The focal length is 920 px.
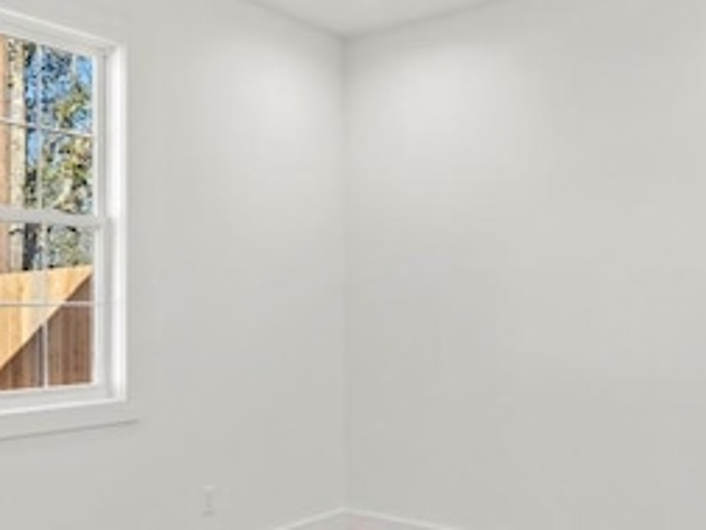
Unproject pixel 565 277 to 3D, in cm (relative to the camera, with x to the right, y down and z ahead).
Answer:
(92, 6, 411)

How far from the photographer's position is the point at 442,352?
4455 millimetres

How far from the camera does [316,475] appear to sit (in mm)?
4568

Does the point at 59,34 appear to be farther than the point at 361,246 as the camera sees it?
No

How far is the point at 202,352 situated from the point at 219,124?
102cm

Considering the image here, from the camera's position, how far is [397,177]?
4.62m

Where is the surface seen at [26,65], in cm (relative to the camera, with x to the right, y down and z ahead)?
(-124, -75, 341)

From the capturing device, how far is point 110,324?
143 inches

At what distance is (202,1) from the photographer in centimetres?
402

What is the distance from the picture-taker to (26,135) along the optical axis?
11.2 ft

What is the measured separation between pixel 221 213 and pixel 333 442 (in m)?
1.38

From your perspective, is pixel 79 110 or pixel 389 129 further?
pixel 389 129

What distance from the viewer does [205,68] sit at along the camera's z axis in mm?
4024

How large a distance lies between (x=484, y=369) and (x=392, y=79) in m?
1.51

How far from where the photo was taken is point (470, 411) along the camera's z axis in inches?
171

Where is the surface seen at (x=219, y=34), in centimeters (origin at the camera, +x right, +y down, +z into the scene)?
(-61, -102, 410)

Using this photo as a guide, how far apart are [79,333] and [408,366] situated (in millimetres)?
1704

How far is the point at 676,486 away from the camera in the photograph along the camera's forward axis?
12.4 ft

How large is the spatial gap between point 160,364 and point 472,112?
1866mm

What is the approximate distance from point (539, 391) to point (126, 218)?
197 centimetres

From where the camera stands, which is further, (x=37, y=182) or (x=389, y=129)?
(x=389, y=129)
